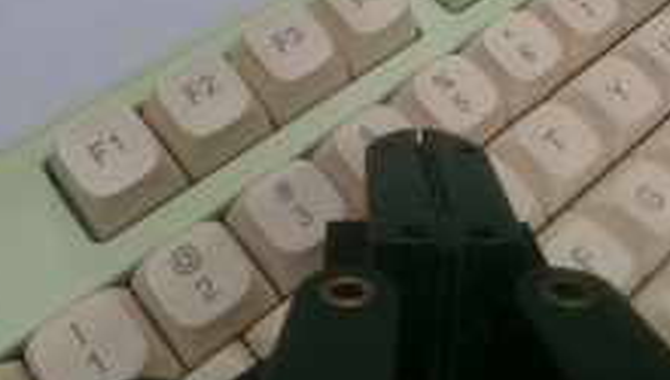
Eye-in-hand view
Which is at less depth: pixel [421, 366] or pixel [516, 22]?
Pixel [421, 366]
How far is pixel [564, 256] located from pixel [363, 141]?
40 mm
Straight-line distance, pixel [169, 272] to pixel [598, 238]?
72 mm
Give me the range from the camera to pixel [363, 141].
117 mm
Let me know the depth of pixel [13, 284].
110 mm
